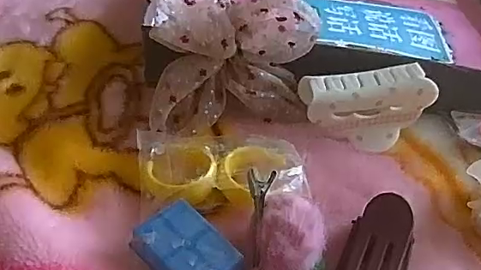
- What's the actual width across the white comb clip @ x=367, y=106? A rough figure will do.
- Approximately 5 centimeters.
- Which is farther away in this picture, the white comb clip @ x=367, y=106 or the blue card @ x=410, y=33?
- The blue card.
